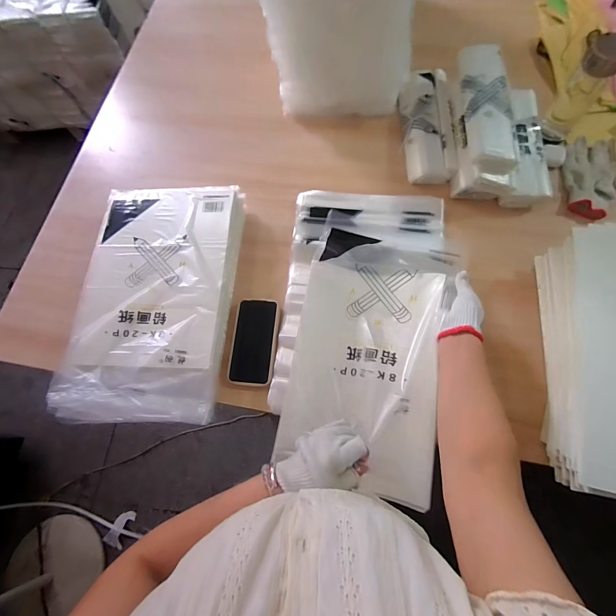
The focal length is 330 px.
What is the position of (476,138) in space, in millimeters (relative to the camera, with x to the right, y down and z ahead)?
(315, -316, 608)

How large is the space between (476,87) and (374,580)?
2.652 feet

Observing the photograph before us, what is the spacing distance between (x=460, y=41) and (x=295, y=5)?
22.18 inches

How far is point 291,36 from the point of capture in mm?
643

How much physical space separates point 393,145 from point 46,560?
1.819 metres

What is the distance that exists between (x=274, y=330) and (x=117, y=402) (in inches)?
11.32

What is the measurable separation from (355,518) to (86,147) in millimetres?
1029

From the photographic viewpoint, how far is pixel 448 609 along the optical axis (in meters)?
0.221

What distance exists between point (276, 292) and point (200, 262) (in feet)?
0.511

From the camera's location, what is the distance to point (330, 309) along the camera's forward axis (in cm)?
58.1

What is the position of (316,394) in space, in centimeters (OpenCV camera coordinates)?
(1.3, 14.4, 53.8)

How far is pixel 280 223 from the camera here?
2.355 feet

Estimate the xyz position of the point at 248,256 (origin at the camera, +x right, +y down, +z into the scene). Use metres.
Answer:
(-0.123, -0.107, 0.674)

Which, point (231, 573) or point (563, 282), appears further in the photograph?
point (563, 282)

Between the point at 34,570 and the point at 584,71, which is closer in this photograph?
the point at 584,71

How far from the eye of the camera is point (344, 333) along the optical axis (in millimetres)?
561

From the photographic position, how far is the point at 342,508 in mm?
312

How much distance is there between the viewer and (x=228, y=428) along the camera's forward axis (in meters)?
1.368

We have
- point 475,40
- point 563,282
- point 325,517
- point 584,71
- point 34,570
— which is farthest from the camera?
point 34,570

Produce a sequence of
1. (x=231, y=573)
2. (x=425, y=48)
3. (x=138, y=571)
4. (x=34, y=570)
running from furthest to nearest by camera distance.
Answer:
(x=34, y=570) → (x=425, y=48) → (x=138, y=571) → (x=231, y=573)

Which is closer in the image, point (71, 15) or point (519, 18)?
point (519, 18)

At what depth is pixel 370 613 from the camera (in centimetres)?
21.5

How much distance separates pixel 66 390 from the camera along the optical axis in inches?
21.67
